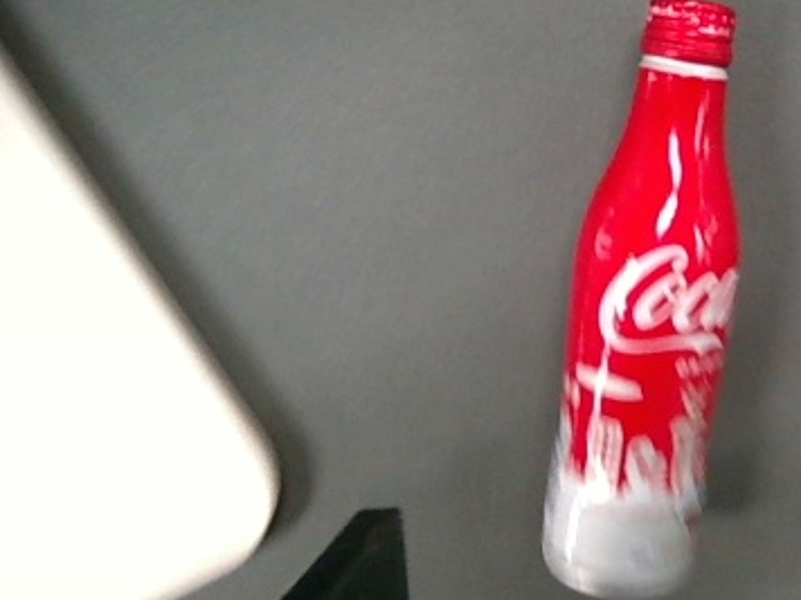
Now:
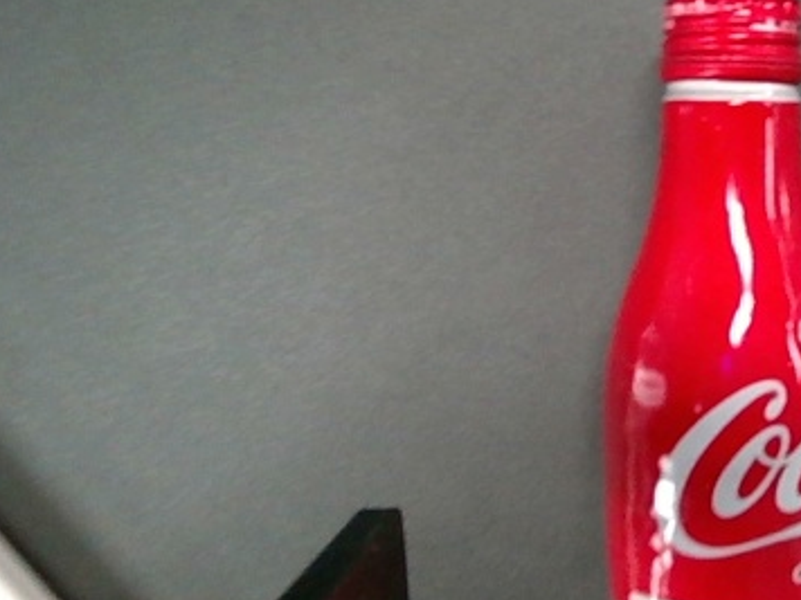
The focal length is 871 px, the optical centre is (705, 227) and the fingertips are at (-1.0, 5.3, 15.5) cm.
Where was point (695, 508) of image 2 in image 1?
[623, 319]
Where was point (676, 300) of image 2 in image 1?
[628, 192]
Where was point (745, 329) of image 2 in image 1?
[670, 219]
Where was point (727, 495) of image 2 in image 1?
[644, 315]
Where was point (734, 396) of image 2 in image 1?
[655, 256]
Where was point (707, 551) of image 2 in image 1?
[627, 348]
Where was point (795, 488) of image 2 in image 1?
[686, 317]
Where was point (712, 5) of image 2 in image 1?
[676, 12]
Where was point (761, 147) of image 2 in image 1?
[696, 105]
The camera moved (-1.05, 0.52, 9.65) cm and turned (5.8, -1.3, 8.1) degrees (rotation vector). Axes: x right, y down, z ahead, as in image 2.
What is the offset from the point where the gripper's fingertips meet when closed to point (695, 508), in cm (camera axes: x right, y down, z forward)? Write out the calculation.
In image 1: (623, 319)
Lens distortion: small
Corrected for the turn = (623, 319) rotated by (-5.8, 1.3, -8.1) degrees = (662, 418)
Parallax in y = 418 - 508 = -90 px
Pixels from centre = 418 - 227 = 191 px
Depth = (focal length * move down - pixels from centre * move ahead) / parallax = (871 * 0.52 - 191 * 9.65) / (-90) = (452.92 - 1843.15) / (-90) = -1390.23 / (-90) = 15.4 cm
Right of the camera = (x - centre x) * depth / focal length = (695 - 705) * 15.4 / 871 = -0.2 cm
Down from the camera = (y - centre y) * depth / focal length = (508 - 227) * 15.4 / 871 = 5.0 cm
Offset = (right, down, depth) - fingertips = (-0.2, 5.0, 15.4) - (-1.0, 5.3, 15.5) = (0.8, -0.3, -0.1) cm
Between the fingers? yes
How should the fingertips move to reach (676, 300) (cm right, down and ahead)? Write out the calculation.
In image 1: (628, 192)
Lens distortion: small
Corrected for the turn = (628, 192) rotated by (-5.8, 1.3, -8.1) degrees = (650, 290)
Parallax in x = 650 - 676 = -26 px
Pixels from centre = 650 - 705 = -55 px
Depth = (focal length * move right - pixels from centre * move ahead) / parallax = (871 * (-1.05) - (-55) * 9.65) / (-26) = (-914.55 - (-530.75)) / (-26) = -383.8 / (-26) = 14.8 cm
Right of the camera = (x - centre x) * depth / focal length = (676 - 705) * 14.8 / 871 = -0.5 cm
Down from the camera = (y - centre y) * depth / focal length = (300 - 227) * 14.8 / 871 = 1.2 cm
Offset = (right, down, depth) - fingertips = (-0.5, 1.2, 14.8) - (-1.0, 5.3, 15.5) = (0.5, -4.1, -0.7) cm
Between the fingers? no
